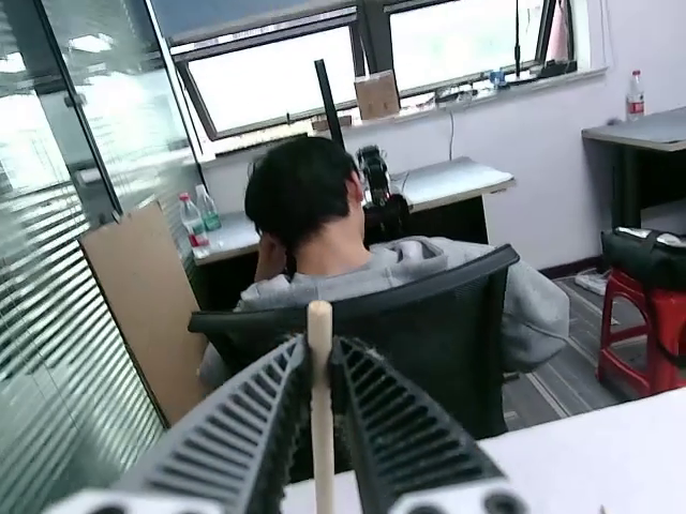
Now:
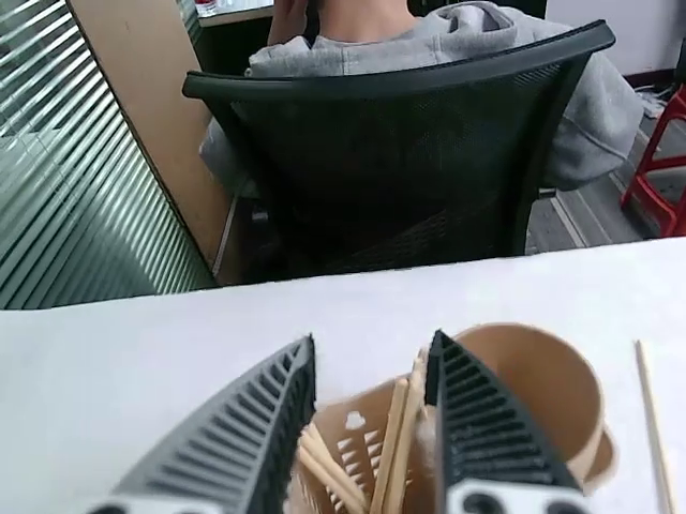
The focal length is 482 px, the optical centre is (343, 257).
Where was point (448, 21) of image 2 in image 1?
[396, 253]
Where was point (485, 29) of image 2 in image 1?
[424, 257]
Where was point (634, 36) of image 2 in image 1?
[565, 230]
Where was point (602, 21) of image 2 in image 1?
[508, 245]
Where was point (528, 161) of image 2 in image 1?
[486, 351]
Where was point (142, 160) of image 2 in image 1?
[140, 386]
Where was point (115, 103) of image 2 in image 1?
[119, 337]
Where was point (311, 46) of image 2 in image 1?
[290, 281]
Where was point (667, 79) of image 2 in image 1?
[602, 263]
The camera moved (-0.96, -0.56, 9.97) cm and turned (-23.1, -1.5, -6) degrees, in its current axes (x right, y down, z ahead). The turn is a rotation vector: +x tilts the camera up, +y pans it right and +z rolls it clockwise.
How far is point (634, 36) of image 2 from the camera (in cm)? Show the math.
Match in image 1: (565, 230)
Lens distortion: small
Corrected for the turn = (565, 230) rotated by (23.1, 1.5, 6) degrees = (617, 46)
Parallax in x = 617 - 634 = -17 px
Pixels from centre = 617 - 343 = 274 px
Depth = (focal length * move right - pixels from centre * move ahead) / parallax = (482 * (-0.96) - 274 * 9.97) / (-17) = (-462.72 - 2731.78) / (-17) = -3194.5 / (-17) = 187.9 cm
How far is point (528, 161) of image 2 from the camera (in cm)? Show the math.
Match in image 1: (486, 351)
Lens distortion: small
Corrected for the turn = (486, 351) rotated by (23.1, 1.5, 6) degrees = (499, 170)
Parallax in x = 499 - 528 = -29 px
Pixels from centre = 499 - 343 = 156 px
Depth = (focal length * move right - pixels from centre * move ahead) / parallax = (482 * (-0.96) - 156 * 9.97) / (-29) = (-462.72 - 1555.32) / (-29) = -2018.04 / (-29) = 69.6 cm
